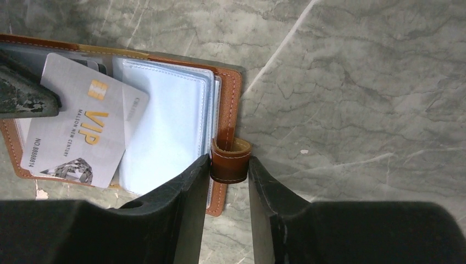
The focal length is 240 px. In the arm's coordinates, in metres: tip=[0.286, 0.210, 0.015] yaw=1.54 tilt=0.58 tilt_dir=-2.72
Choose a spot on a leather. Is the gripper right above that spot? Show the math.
Leather: pixel (228, 172)
Going straight down, the gripper lands at: (228, 160)
Offset right in the image: about 0.006 m
Offset up in the image: about 0.001 m
Image right, in the arm's axes = (cos(yaw), sin(yaw)) = (cos(1.54), sin(1.54)) = (0.031, 1.000)
Image up, in the arm's axes = (-sin(yaw), cos(yaw)) = (-1.000, 0.031)
Move = offset right * image right + offset up * image up = 0.006 * (0.031, 1.000) + 0.001 * (-1.000, 0.031) = (-0.001, 0.006) m
Goal = tip + move = (0.286, 0.210) + (-0.001, 0.006) = (0.285, 0.216) m
Length of the move = sqrt((-0.001)^2 + 0.006^2) = 0.006 m
Lined up (within 0.02 m)? 0.006 < 0.02, so yes
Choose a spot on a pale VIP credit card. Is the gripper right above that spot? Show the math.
Pale VIP credit card: pixel (78, 140)
Going straight down, the gripper lands at: (228, 160)
Offset right in the image: about -0.095 m
Offset up in the image: about 0.010 m
Image right, in the arm's axes = (cos(yaw), sin(yaw)) = (cos(1.54), sin(1.54)) = (0.031, 1.000)
Image up, in the arm's axes = (-sin(yaw), cos(yaw)) = (-1.000, 0.031)
Move = offset right * image right + offset up * image up = -0.095 * (0.031, 1.000) + 0.010 * (-1.000, 0.031) = (-0.013, -0.095) m
Goal = tip + move = (0.286, 0.210) + (-0.013, -0.095) = (0.273, 0.115) m
Length of the move = sqrt((-0.013)^2 + (-0.095)^2) = 0.096 m
Lined up (within 0.02 m)? 0.096 >= 0.02, so no
